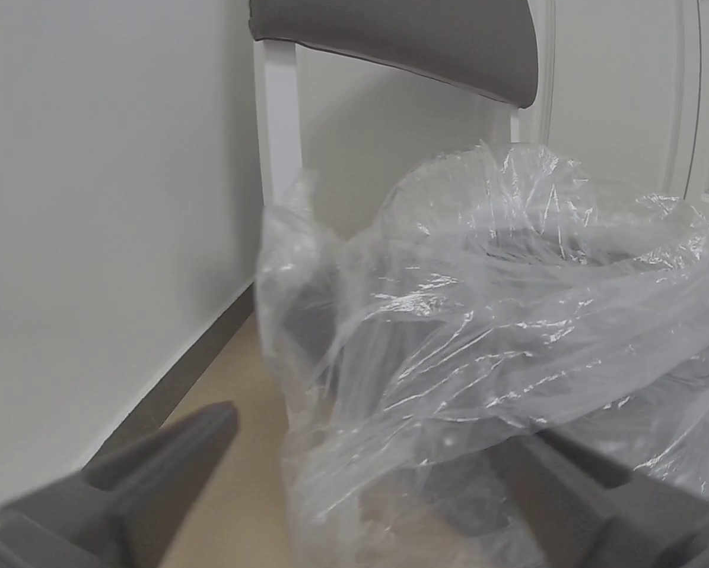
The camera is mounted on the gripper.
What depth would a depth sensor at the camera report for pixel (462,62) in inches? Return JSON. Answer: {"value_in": 9.8}
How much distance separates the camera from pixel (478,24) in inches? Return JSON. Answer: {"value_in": 9.4}
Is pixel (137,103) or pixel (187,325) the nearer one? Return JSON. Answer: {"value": "pixel (137,103)"}
